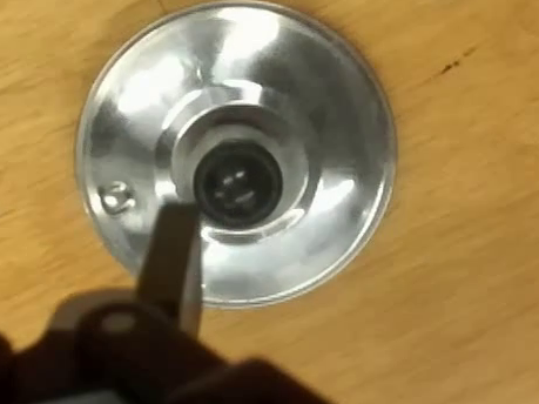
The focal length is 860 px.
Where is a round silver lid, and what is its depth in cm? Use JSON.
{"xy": [236, 114], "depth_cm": 24.2}
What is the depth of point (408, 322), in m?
0.280
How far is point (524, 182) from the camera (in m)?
0.271
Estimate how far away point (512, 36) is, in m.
0.258
